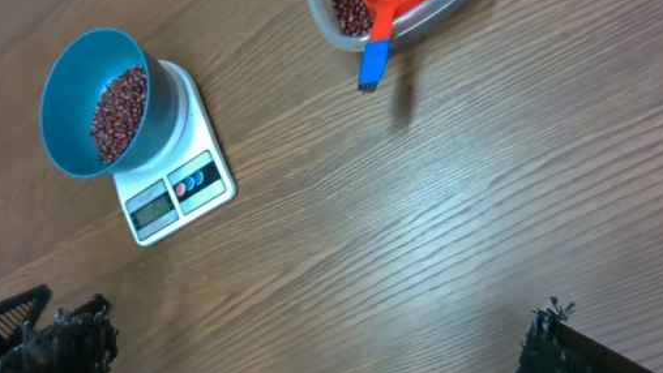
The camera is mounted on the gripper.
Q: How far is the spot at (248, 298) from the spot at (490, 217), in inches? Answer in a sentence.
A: The distance from the spot at (248, 298) to the spot at (490, 217) is 10.6 in.
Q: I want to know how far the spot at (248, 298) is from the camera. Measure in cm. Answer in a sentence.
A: Relative to the camera, the spot at (248, 298) sits at a depth of 47.3 cm.
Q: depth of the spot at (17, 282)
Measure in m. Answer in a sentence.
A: The distance from the camera to the spot at (17, 282) is 0.616 m.
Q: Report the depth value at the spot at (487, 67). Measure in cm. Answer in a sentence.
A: The spot at (487, 67) lies at roughly 40.7 cm from the camera.
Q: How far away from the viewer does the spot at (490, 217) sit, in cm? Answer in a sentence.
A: Seen from the camera, the spot at (490, 217) lies at a depth of 39.1 cm.
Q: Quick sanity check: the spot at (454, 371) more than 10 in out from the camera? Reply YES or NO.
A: YES
